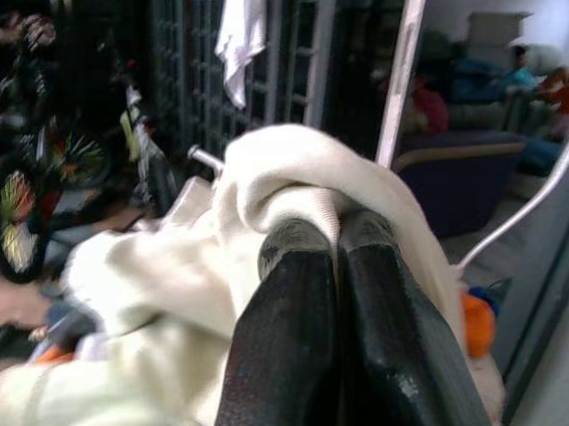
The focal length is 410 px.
1. Depth estimate for the spot at <50, 399>, please. Give it in inches.
7.0
2. Depth estimate for the spot at <2, 242>, please. Give it in inches.
45.9
3. Depth estimate for the spot at <553, 350>, please. Give it in inches.
28.4
4. Depth estimate for the spot at <53, 332>, please. Give it in inches.
10.6
5. Depth estimate for the spot at <19, 425>, please. Give it in inches.
6.9
6. Depth estimate for the spot at <378, 237>, please. Give it in inches.
3.1
